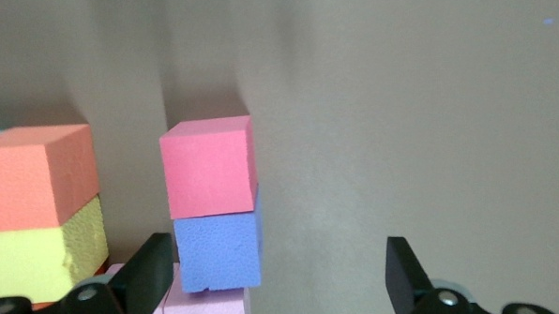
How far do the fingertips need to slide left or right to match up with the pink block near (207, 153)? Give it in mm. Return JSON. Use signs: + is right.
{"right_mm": -55}

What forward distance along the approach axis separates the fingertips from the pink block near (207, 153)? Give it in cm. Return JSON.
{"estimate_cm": 8.5}

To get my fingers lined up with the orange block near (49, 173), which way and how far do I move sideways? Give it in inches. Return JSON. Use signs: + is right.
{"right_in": -6.3}

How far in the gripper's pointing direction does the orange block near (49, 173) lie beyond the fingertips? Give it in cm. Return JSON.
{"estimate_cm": 7.9}

